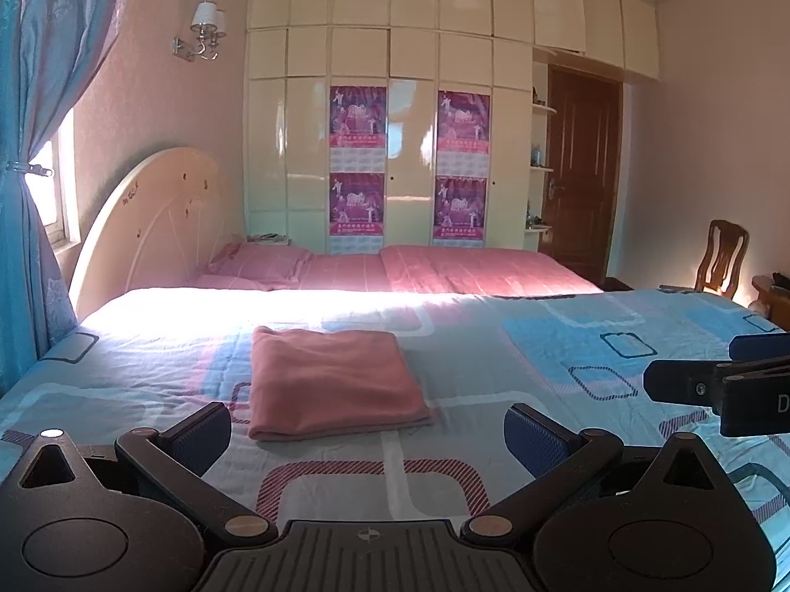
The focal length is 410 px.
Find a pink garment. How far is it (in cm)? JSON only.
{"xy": [333, 383], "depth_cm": 56.9}
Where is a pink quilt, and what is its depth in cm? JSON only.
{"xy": [459, 269], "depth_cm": 203.6}
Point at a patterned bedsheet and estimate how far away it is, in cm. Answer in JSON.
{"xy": [481, 361], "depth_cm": 70.5}
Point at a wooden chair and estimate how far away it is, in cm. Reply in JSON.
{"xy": [723, 255], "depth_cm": 227.9}
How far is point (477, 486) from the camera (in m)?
0.427
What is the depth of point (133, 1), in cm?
98.2
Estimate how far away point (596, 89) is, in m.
3.189
